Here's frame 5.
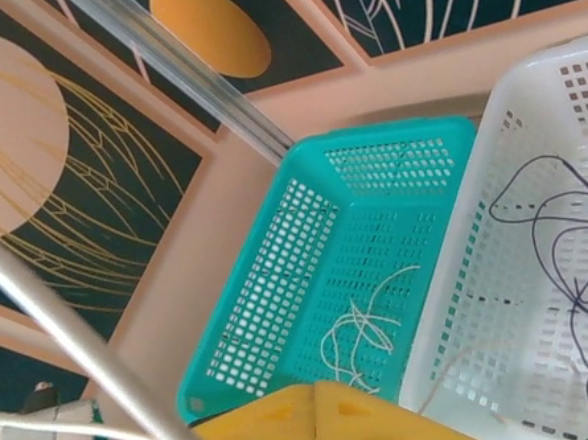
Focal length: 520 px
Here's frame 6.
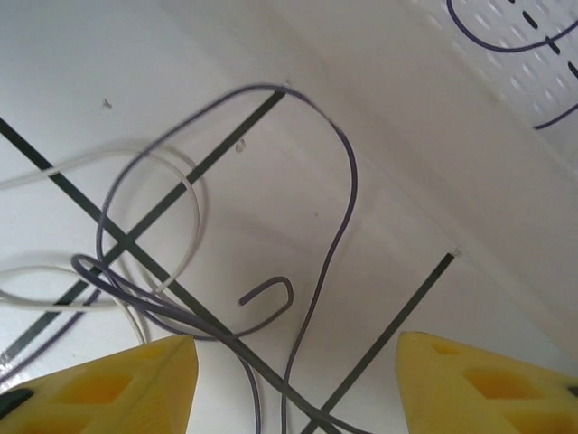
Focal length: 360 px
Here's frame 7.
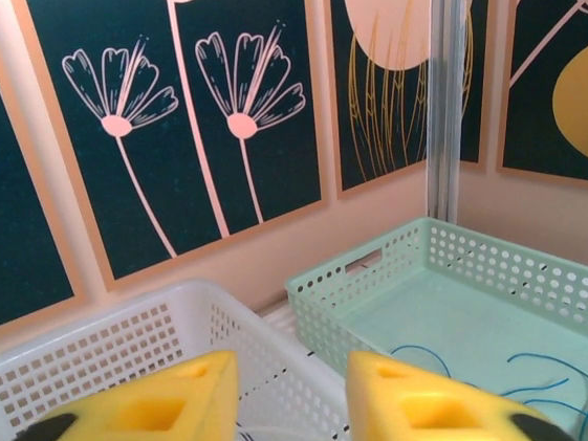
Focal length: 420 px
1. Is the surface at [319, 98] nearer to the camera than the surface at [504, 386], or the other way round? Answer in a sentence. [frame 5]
Between the surface at [319, 98] and the surface at [504, 386], the nearer to the camera turns out to be the surface at [504, 386].
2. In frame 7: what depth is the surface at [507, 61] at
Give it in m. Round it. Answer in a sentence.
In camera coordinates, the surface at [507, 61] has a depth of 0.63 metres.
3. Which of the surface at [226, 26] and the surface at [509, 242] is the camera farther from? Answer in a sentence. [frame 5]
Measured from the camera, the farther of the surface at [226, 26] and the surface at [509, 242] is the surface at [226, 26].
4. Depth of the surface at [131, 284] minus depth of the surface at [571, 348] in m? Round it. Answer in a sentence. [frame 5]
Along the depth axis, the surface at [131, 284] lies beyond the surface at [571, 348] by 0.32 metres.
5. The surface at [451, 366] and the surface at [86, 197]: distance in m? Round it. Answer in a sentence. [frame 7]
A straight line from the surface at [451, 366] to the surface at [86, 197] would be 0.42 metres long.
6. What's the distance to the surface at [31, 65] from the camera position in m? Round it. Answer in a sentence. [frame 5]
The distance between the lens and the surface at [31, 65] is 0.65 metres.
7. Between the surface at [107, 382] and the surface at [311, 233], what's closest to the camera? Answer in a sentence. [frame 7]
The nearer to the camera, of the surface at [107, 382] and the surface at [311, 233], is the surface at [107, 382].
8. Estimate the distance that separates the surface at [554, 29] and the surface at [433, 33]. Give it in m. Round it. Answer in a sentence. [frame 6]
In the real scene, the surface at [554, 29] and the surface at [433, 33] are separated by 0.06 metres, point to point.
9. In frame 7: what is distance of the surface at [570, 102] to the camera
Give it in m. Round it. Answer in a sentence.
Relative to the camera, the surface at [570, 102] sits at a depth of 0.58 metres.
